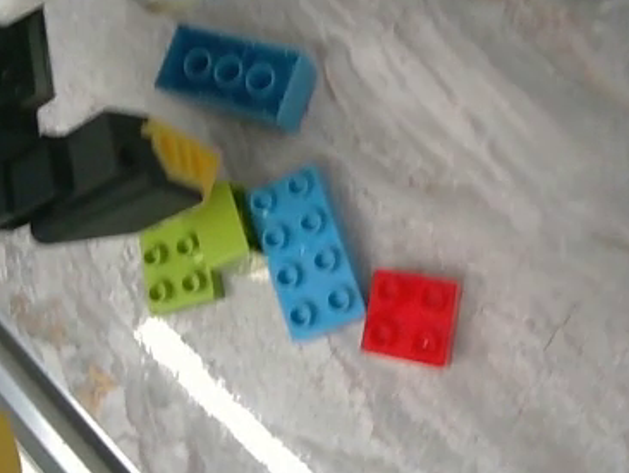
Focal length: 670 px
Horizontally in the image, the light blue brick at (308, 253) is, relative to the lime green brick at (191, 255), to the right.
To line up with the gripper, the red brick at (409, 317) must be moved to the left in this image.
